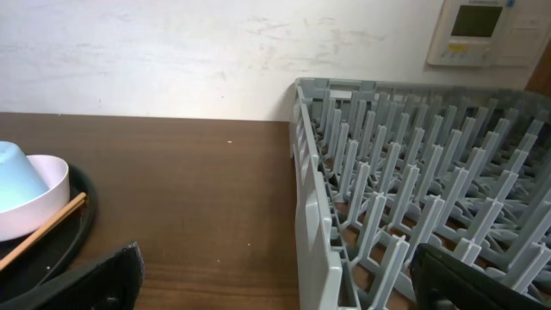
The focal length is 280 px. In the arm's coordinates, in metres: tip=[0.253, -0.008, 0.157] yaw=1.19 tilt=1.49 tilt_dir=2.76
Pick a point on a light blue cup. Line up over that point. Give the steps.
Light blue cup: at (23, 186)
Going straight down, the gripper lands: below the image
Error right in the image: about -0.274 m
Error up in the image: about 0.180 m
Image right, in the arm's axes = (cos(yaw), sin(yaw)) = (cos(1.19), sin(1.19)) = (0.372, 0.928)
Image up, in the arm's axes = (-sin(yaw), cos(yaw)) = (-0.928, 0.372)
Move = error right * image right + error up * image up = -0.274 * (0.372, 0.928) + 0.180 * (-0.928, 0.372) = (-0.269, -0.187) m
Goal = tip + move = (0.253, -0.008) + (-0.269, -0.187) = (-0.016, -0.195) m
Length of the move = sqrt((-0.269)^2 + (-0.187)^2) = 0.328 m
Lined up before the move (within 0.02 m)? 0.328 >= 0.02, so no
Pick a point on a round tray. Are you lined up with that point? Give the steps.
Round tray: at (46, 258)
Going straight down, the gripper lands: below the image
Error right in the image: about -0.228 m
Error up in the image: about 0.128 m
Image right, in the arm's axes = (cos(yaw), sin(yaw)) = (cos(1.19), sin(1.19)) = (0.372, 0.928)
Image up, in the arm's axes = (-sin(yaw), cos(yaw)) = (-0.928, 0.372)
Move = error right * image right + error up * image up = -0.228 * (0.372, 0.928) + 0.128 * (-0.928, 0.372) = (-0.204, -0.164) m
Goal = tip + move = (0.253, -0.008) + (-0.204, -0.164) = (0.049, -0.172) m
Length of the move = sqrt((-0.204)^2 + (-0.164)^2) = 0.262 m
Lined up (within 0.02 m)? 0.262 >= 0.02, so no
